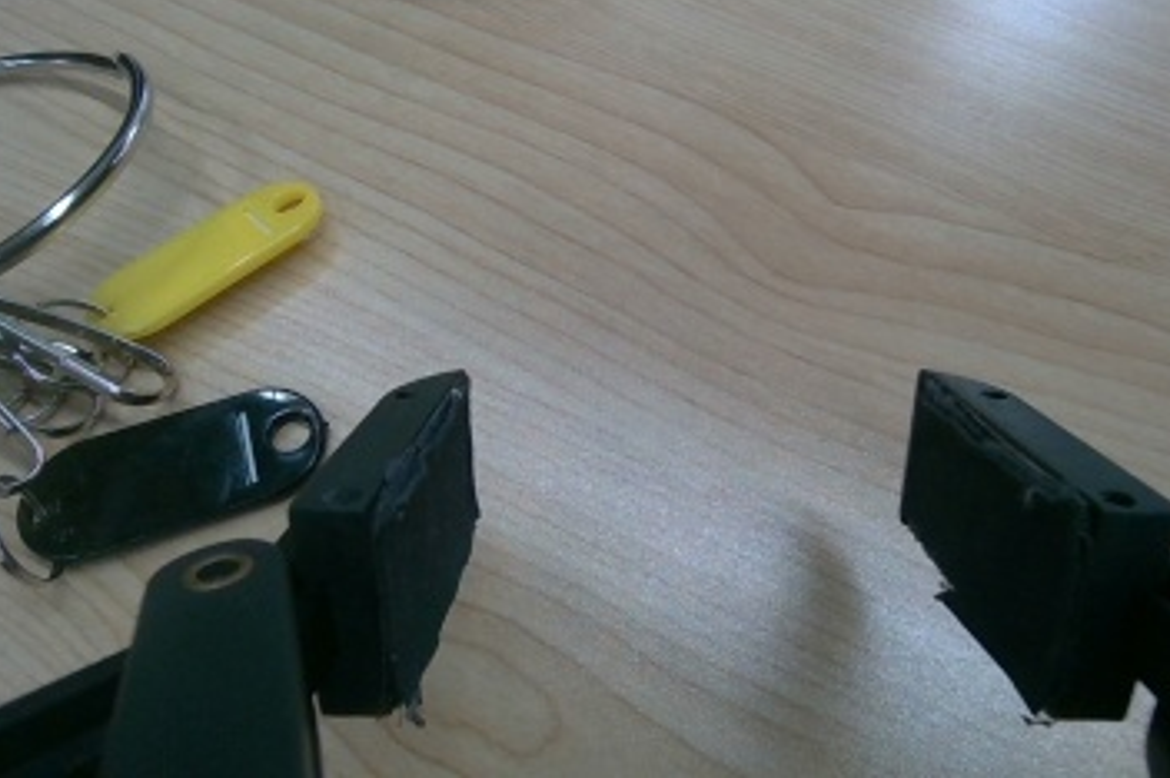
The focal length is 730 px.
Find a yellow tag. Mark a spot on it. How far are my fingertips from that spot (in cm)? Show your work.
Where the fingertips would meet: at (684, 420), depth ≈ 11.2 cm
Yellow tag: at (244, 237), depth ≈ 14.0 cm
Forward = object depth − fingertip depth = 14.0 − 11.2 = 2.8 cm
Right of the fingertips ≈ -8.3 cm
Down from the fingertips ≈ -3.4 cm
Total distance = √(forward² + right² + down²) = √(2.8² + (-8.3)² + (-3.4)²) = 9.4 cm
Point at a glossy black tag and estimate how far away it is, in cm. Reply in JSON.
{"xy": [161, 477], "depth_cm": 11.8}
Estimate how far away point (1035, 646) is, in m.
0.071
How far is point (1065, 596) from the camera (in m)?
0.066
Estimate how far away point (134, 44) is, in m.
0.175
